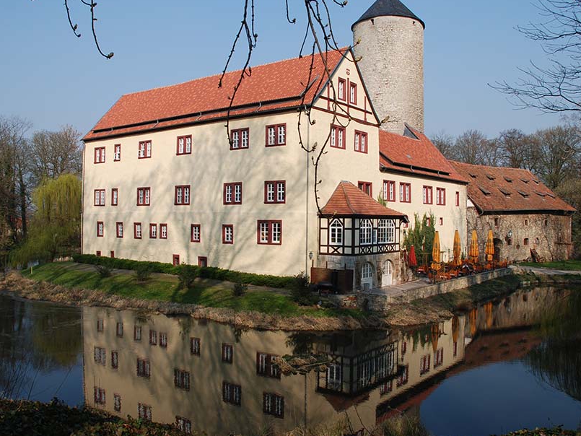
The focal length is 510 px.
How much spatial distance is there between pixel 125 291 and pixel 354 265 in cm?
950

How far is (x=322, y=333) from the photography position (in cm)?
1595

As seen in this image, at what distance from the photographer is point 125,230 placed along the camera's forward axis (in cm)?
2691

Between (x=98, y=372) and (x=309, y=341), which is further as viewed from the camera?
(x=309, y=341)

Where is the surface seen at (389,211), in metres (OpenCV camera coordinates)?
(4.15, -0.29, 21.22)

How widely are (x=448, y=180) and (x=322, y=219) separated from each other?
1177cm

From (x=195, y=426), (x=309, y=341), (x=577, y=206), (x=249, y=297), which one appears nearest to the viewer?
(x=195, y=426)

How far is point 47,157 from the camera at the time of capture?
138 feet

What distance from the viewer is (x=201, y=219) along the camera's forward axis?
2324 cm

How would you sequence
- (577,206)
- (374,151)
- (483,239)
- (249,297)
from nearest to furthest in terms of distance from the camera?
(249,297) → (374,151) → (483,239) → (577,206)

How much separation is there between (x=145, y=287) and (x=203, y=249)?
3.18 metres

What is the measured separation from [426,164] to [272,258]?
11.0 meters

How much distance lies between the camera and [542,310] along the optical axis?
19.9 meters

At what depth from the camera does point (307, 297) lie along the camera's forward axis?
17.3m

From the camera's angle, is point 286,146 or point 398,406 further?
point 286,146

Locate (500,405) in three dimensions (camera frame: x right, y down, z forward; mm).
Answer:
(4479, 3992, 10670)

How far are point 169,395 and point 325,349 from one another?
499cm

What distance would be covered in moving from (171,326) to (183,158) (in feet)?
31.6

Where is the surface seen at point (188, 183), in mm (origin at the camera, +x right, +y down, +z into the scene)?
(-4751, -1604, 23870)

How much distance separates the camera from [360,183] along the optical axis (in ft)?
70.8

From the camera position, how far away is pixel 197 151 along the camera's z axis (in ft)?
76.8

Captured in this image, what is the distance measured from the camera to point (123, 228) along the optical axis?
89.0 feet

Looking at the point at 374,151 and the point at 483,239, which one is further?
the point at 483,239
